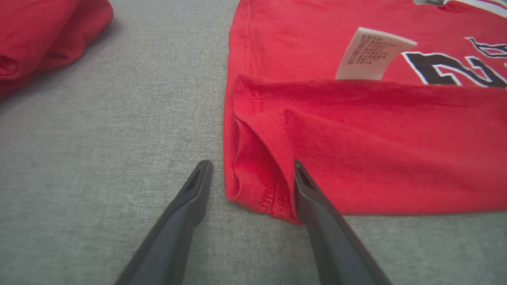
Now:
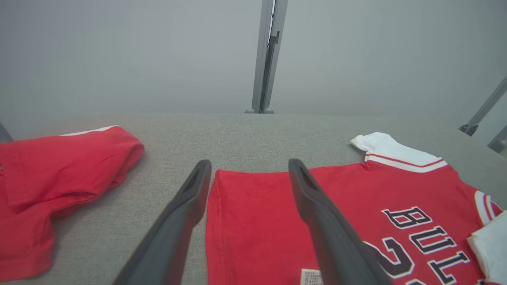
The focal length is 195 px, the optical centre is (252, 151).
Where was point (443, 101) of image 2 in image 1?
out of view
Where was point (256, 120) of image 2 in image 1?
out of view
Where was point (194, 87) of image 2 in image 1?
out of view
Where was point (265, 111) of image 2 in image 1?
hidden
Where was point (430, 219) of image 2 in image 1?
out of view
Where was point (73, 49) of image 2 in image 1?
out of view
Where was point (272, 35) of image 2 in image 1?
out of view
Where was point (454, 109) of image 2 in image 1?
out of view
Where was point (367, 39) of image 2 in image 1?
out of view
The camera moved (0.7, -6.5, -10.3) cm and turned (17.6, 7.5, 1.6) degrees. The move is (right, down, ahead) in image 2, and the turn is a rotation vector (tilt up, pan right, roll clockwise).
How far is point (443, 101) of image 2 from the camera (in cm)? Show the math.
Same point in image 1: out of view, so can't triangulate
Depth by eye ≈ 79.0 cm
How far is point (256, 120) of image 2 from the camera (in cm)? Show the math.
Same point in image 1: out of view, so can't triangulate
Depth by eye ≈ 42.7 cm
